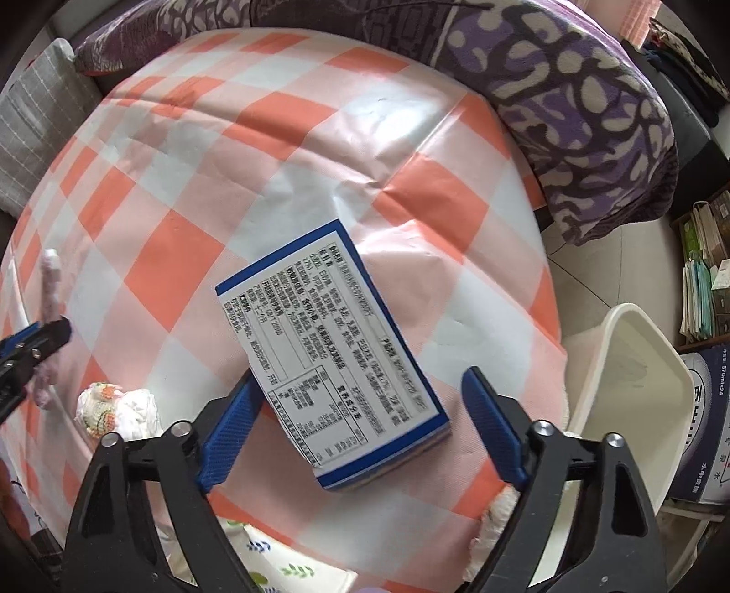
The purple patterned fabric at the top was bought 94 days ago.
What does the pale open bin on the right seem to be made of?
It seems to be made of plastic.
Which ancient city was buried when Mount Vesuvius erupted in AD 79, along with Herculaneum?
Pompeii
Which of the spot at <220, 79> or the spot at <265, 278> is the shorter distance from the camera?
spot at <265, 278>
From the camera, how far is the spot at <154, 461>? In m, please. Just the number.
0.05
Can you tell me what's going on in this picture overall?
A small printed box with blue edges lies on a table covered by a shiny orange-and-white checked cloth, with black and blue gripper jaws reaching in on either side of it. Around the table are a purple patterned fabric, a pale open bin and some books and papers on the right.
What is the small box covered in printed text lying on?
A checked tablecloth
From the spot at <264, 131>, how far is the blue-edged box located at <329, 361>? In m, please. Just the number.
0.14
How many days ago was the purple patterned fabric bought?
It was bought 94 days ago.
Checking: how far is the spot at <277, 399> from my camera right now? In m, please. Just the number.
0.09
